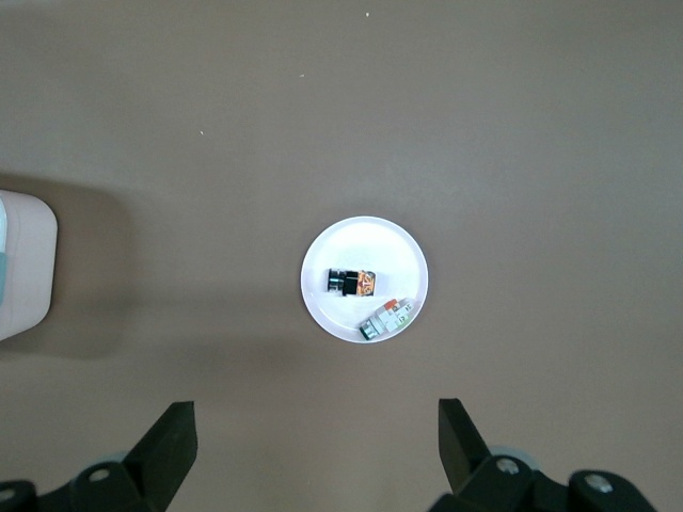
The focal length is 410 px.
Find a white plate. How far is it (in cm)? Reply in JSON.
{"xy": [370, 244], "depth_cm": 60.7}
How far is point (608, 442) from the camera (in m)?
0.632
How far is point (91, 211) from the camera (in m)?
0.605
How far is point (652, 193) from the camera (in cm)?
61.0
